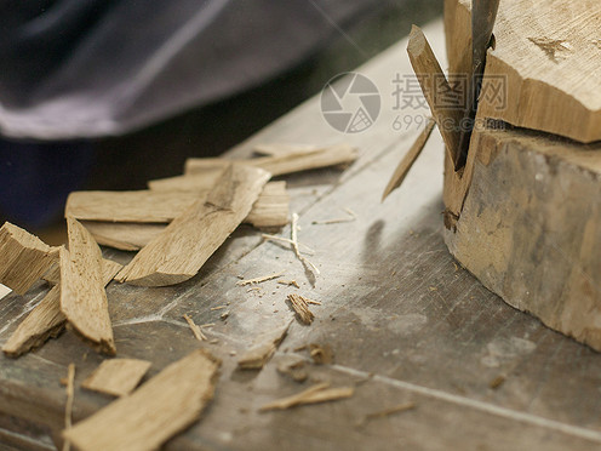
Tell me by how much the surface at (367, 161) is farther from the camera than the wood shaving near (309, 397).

19.7 cm

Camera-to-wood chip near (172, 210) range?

61.5 cm

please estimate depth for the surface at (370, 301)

54.0 cm

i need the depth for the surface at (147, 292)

55.2 cm

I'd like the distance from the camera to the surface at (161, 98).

82.3 cm

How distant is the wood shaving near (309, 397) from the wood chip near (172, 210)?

17.3 cm

